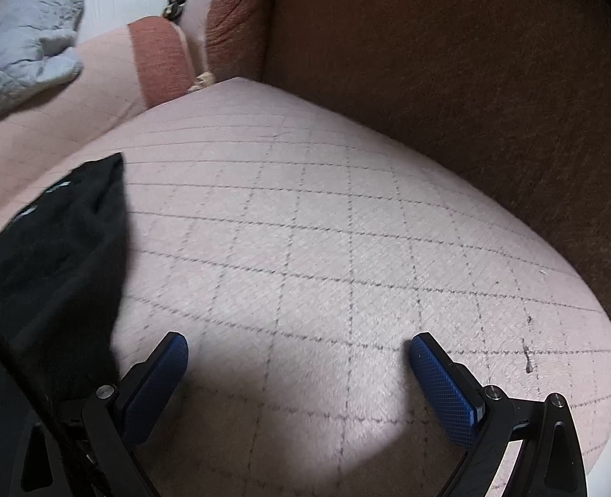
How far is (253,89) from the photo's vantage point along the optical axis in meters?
0.390

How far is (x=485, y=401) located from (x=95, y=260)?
7.15 inches

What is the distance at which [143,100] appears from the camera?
0.394 m

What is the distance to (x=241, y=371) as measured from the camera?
0.341 feet

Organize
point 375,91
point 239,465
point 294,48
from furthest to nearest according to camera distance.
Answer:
point 294,48
point 375,91
point 239,465

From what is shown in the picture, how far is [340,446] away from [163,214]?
18.8cm

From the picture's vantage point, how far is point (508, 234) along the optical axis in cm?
16.5

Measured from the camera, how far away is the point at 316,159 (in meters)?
0.228

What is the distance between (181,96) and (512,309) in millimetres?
562

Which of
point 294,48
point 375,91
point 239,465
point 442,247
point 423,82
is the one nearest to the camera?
point 239,465

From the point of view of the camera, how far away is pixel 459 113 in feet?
0.696

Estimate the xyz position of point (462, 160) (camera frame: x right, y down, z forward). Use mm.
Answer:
(161, -91, 230)

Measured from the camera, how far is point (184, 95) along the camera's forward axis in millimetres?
448

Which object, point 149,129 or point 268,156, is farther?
point 149,129

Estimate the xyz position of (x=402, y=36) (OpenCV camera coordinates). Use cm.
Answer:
(11.3, -24.4, 22.1)

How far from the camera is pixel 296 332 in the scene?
118mm

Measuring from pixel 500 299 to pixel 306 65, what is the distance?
43.5 cm

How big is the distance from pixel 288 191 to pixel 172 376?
148mm

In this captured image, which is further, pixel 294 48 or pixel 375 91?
pixel 294 48

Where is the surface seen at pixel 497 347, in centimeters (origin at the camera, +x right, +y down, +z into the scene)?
(10.4, 5.2, 10.9)

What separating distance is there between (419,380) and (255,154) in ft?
0.728

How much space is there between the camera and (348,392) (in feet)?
0.323

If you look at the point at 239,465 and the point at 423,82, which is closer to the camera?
the point at 239,465
